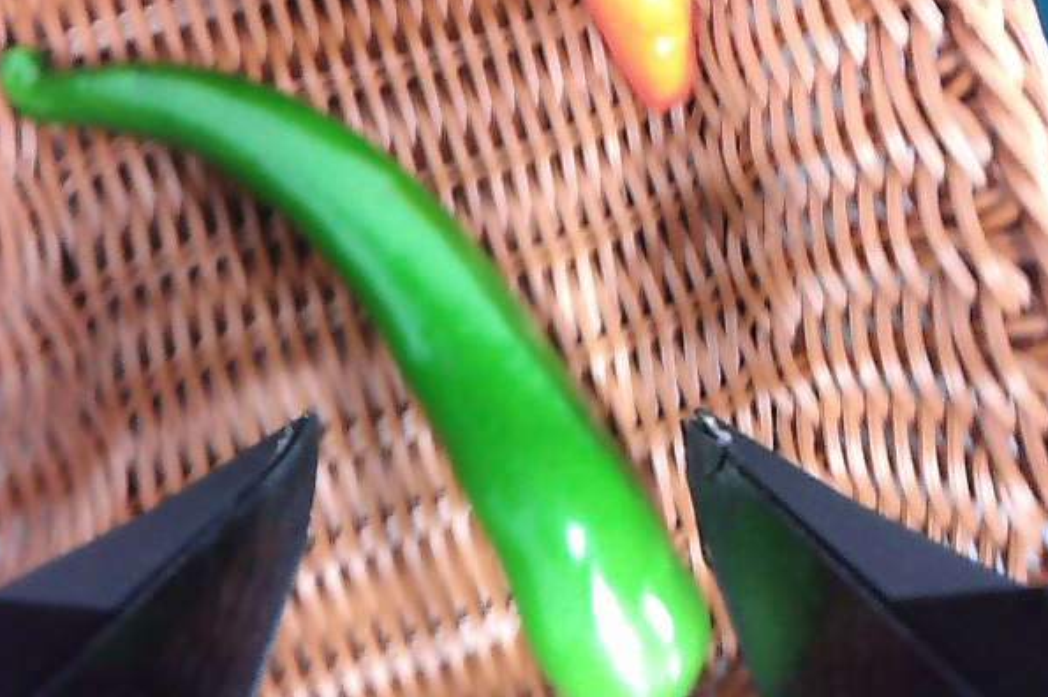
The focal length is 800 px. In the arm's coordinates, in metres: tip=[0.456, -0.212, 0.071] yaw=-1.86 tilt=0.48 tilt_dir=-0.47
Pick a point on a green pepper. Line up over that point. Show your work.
Green pepper: pixel (458, 331)
Spot straight below the gripper: (505, 462)
Error right in the picture ≈ -0.008 m
Error up in the picture ≈ 0.021 m
Picture right, in the arm's axes = (cos(yaw), sin(yaw)) = (cos(-1.86), sin(-1.86)) = (-0.285, -0.958)
Picture up, in the arm's axes = (-sin(yaw), cos(yaw)) = (0.958, -0.285)
Move = error right × picture right + error up × picture up = -0.008 × (-0.285, -0.958) + 0.021 × (0.958, -0.285) = (0.022, 0.002) m
Target = tip + move = (0.456, -0.212) + (0.022, 0.002) = (0.478, -0.210) m
Distance to move = √(0.022² + 0.002²) = 0.022 m
Lined up already (within 0.02 m)? 0.022 ≥ 0.02, so no
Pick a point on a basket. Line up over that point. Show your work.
Basket: pixel (844, 206)
Spot straight below the gripper: (505, 462)
Error right in the picture ≈ 0.063 m
Error up in the picture ≈ 0.045 m
Picture right, in the arm's axes = (cos(yaw), sin(yaw)) = (cos(-1.86), sin(-1.86)) = (-0.285, -0.958)
Picture up, in the arm's axes = (-sin(yaw), cos(yaw)) = (0.958, -0.285)
Move = error right × picture right + error up × picture up = 0.063 × (-0.285, -0.958) + 0.045 × (0.958, -0.285) = (0.025, -0.073) m
Target = tip + move = (0.456, -0.212) + (0.025, -0.073) = (0.481, -0.285) m
Distance to move = √(0.025² + (-0.073)²) = 0.077 m
Lined up already (within 0.02 m)? 0.077 ≥ 0.02, so no
